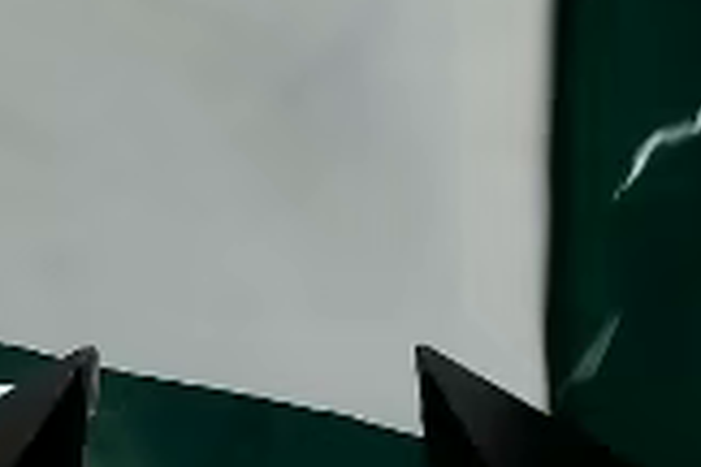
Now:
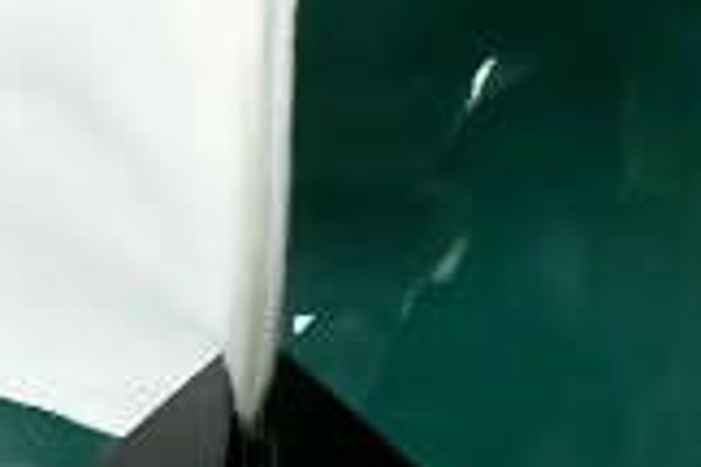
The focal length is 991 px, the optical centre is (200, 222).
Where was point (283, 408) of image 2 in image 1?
on the gripper
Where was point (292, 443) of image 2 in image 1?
on the gripper
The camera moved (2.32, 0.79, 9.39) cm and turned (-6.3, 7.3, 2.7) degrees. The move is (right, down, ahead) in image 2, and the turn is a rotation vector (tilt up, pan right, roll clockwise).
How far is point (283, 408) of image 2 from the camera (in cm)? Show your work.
In image 1: it moves with the camera, so can't triangulate
Depth: about 13.6 cm
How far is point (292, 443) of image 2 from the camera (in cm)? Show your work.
In image 1: it moves with the camera, so can't triangulate
Depth: about 12.6 cm
